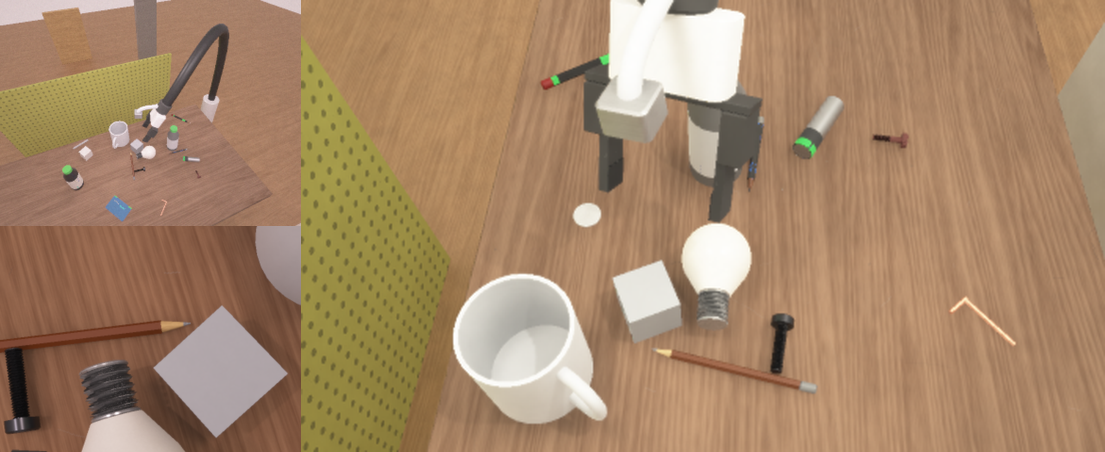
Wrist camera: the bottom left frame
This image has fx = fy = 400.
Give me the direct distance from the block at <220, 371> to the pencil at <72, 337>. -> 9.3 cm
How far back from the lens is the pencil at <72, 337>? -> 22.9 cm
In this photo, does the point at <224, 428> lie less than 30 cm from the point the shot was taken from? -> yes
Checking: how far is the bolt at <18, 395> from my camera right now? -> 22.2 cm
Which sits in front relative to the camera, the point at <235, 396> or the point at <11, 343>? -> the point at <235, 396>
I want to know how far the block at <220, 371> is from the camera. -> 17.7 cm
